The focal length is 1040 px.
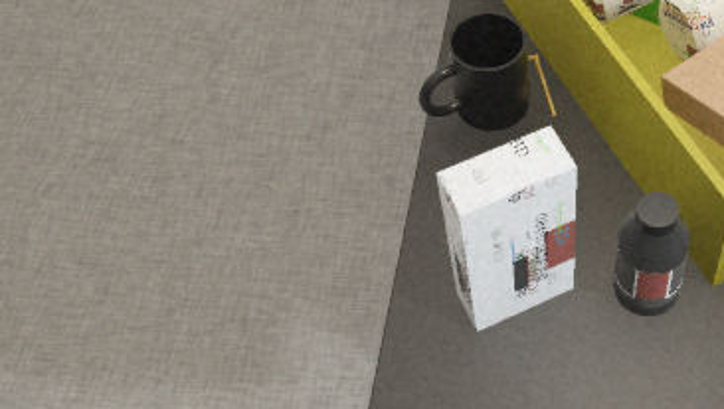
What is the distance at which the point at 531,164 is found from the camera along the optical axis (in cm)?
69.1

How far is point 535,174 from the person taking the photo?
0.686 meters

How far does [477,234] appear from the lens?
0.706 meters

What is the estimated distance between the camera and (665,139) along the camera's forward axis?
0.773 meters

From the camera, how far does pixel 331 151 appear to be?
1.802m

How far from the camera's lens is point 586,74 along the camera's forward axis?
87.7 cm

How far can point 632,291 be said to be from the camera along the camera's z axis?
784mm

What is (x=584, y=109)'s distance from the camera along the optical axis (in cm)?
92.1
